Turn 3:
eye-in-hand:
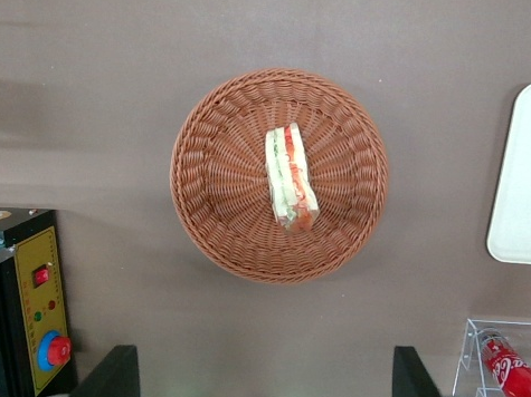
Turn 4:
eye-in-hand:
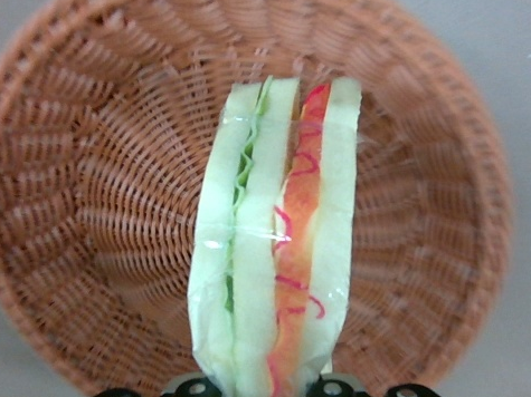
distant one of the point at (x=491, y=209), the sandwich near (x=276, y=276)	The point at (x=491, y=209)
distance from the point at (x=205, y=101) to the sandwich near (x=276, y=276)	160 millimetres
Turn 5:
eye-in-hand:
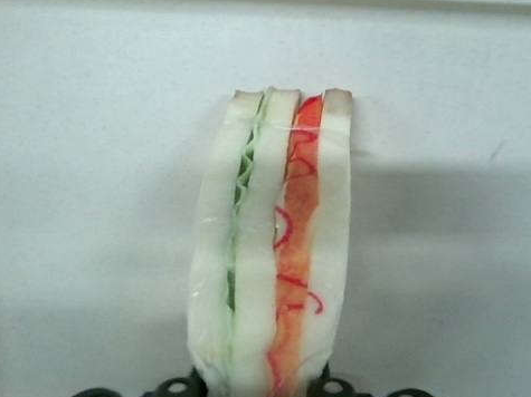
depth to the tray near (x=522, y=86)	172 millimetres
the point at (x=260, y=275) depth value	125 millimetres
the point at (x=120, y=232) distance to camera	198 millimetres
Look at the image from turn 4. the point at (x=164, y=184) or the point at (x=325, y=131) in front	The point at (x=325, y=131)
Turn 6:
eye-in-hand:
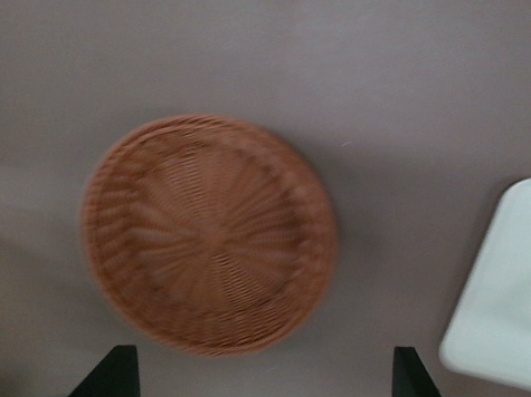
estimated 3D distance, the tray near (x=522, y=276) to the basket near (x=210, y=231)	387 millimetres
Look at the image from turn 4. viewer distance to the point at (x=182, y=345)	308 millimetres
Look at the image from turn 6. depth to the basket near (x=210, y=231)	542 millimetres
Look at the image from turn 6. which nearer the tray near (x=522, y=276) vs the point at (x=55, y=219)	The tray near (x=522, y=276)
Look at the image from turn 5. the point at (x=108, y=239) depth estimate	200 millimetres
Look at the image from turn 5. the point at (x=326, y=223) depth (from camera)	127 millimetres
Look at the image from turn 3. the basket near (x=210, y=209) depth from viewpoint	640 millimetres
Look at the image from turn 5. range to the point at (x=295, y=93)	158 millimetres
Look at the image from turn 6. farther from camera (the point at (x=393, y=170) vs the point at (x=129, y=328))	The point at (x=129, y=328)
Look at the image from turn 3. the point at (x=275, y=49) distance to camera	604 millimetres
